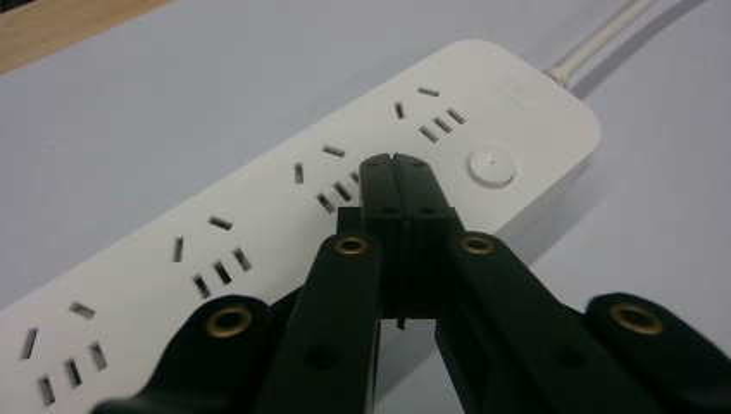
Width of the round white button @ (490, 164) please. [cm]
1.5
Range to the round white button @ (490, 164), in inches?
4.7
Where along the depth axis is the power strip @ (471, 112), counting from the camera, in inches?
5.2
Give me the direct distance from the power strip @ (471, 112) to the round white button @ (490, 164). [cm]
2.4
